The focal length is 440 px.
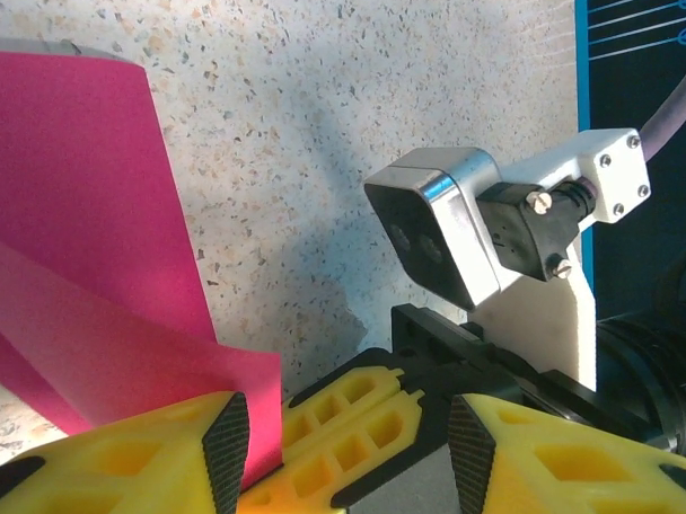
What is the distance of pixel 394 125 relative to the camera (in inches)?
8.44

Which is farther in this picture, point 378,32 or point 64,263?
point 378,32

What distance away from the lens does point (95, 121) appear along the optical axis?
0.108 metres

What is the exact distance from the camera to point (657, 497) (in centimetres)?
5.5

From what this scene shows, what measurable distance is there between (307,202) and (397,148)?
6.9cm

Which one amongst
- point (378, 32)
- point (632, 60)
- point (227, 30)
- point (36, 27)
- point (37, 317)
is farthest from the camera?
point (632, 60)

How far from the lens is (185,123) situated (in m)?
0.132

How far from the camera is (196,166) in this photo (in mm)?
135

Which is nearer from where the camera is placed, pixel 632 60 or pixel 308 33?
pixel 308 33

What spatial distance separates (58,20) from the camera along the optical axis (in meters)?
0.106

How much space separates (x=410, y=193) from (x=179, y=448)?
77 millimetres

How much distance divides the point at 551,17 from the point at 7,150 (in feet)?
1.481

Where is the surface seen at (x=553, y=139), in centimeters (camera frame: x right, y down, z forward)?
(19.9, -11.2, 41.2)

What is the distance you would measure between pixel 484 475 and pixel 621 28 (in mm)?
615

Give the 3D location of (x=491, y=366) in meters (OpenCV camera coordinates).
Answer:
(0.044, 0.033, 0.130)

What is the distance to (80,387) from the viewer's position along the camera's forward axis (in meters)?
0.092

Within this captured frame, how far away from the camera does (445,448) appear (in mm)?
109

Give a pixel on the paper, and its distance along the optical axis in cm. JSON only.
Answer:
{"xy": [84, 231], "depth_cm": 10.6}
